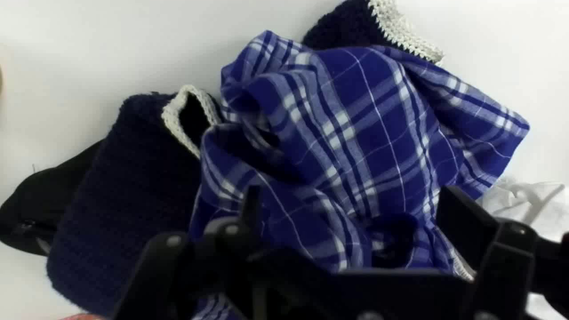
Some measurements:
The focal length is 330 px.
<question>Does the surface at (395,107) fall at a range of less than 400 mm from the camera? Reply YES or NO.</question>
<answer>YES</answer>
<question>For the crumpled blue plaid cloth at (373,124) and the navy knit garment at (129,200), which is farther from the camera?</question>
<answer>The navy knit garment</answer>
<question>What's the z-distance of the surface at (13,254) from the camera?</question>
<answer>Approximately 393 mm</answer>
<question>Guess how far the surface at (158,33) is from the lens.</question>
<answer>Approximately 317 mm</answer>
<question>Report the point-to-point distance between the crumpled blue plaid cloth at (373,124) and the navy knit garment at (129,200).</question>
<answer>Approximately 227 mm</answer>
<question>What's the range from the camera to the surface at (117,38)?</question>
<answer>Approximately 314 mm</answer>
<question>Is it the surface at (367,24) or the surface at (513,271) that's farther from the camera?</question>
<answer>The surface at (367,24)</answer>
<question>Checking: how far is the surface at (419,102) from my camera right now?</question>
<answer>Approximately 262 mm</answer>
